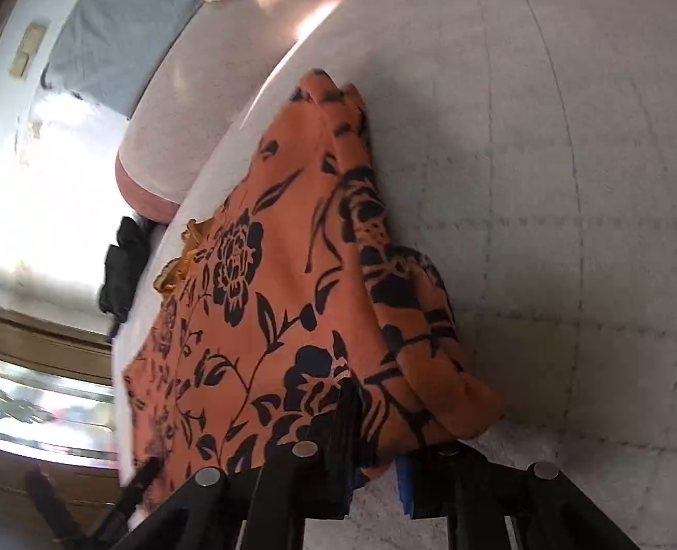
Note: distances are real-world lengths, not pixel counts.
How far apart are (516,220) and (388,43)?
21.5cm

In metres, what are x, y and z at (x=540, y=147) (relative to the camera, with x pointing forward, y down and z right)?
(0.097, -0.050, 0.074)

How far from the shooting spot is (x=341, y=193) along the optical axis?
135mm

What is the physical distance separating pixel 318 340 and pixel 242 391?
66 millimetres

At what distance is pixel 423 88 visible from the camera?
0.160 m

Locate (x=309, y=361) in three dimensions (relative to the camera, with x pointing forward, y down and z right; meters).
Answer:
(0.132, 0.036, -0.013)

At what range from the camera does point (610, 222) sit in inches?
2.82

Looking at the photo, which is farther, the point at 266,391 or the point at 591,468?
the point at 266,391

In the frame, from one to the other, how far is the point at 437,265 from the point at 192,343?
0.662ft

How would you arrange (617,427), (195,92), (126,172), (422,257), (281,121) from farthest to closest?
1. (126,172)
2. (195,92)
3. (281,121)
4. (422,257)
5. (617,427)

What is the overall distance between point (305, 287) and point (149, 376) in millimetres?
313

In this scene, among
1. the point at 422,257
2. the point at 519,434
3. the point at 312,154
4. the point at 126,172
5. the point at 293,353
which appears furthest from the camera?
the point at 126,172

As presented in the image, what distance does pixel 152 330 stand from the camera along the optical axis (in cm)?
36.6

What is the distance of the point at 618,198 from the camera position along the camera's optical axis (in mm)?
71

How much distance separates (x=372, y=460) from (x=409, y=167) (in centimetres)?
12.5

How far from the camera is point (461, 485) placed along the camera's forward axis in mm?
56

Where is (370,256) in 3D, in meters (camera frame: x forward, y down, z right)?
(0.108, -0.006, 0.011)

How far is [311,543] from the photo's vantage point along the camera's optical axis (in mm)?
114

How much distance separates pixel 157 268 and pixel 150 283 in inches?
1.61

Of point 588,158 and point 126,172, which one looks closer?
point 588,158

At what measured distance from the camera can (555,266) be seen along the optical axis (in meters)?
0.082

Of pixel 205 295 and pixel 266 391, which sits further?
pixel 205 295

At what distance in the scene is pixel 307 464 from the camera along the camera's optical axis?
0.224 feet
